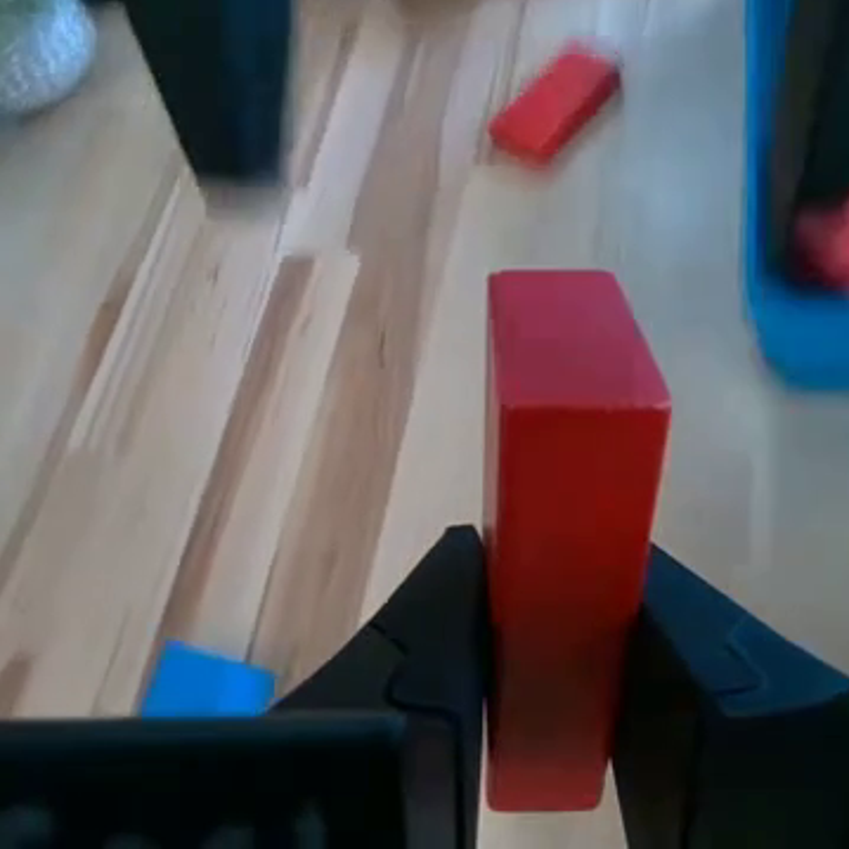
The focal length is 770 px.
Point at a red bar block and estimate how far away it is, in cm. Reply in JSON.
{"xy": [578, 398], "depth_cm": 6.8}
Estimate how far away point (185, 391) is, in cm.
36.3
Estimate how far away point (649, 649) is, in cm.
6.9
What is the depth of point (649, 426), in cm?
6.8
